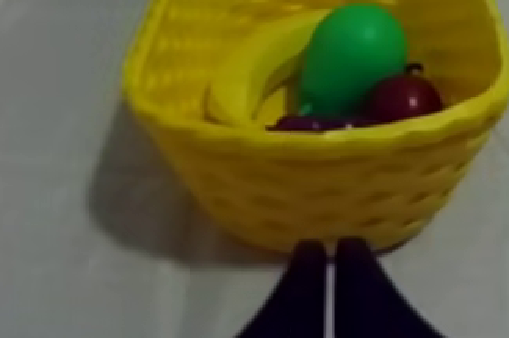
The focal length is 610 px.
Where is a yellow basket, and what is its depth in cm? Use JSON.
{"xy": [309, 174], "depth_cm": 24.3}
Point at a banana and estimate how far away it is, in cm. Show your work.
Position in the image: (260, 66)
Endpoints: (240, 44), (289, 77)
Size in pixels = √((289 - 240)² + (77 - 44)²) = 59 px
Real size ≈ 4.2 cm
Distance from the camera = focal length · real size / size in pixels = 610 · 4.2 / 59 = 43.4 cm
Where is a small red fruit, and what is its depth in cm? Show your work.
Position in the image: (406, 94)
Endpoints: (363, 102), (434, 87)
Size in pixels = √((434 - 363)² + (102 - 87)²) = 73 px
Real size ≈ 4.2 cm
Distance from the camera = focal length · real size / size in pixels = 610 · 4.2 / 73 = 35.1 cm
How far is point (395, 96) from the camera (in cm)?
34.3
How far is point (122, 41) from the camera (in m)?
0.476
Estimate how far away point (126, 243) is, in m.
0.325
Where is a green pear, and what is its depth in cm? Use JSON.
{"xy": [351, 55], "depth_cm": 35.8}
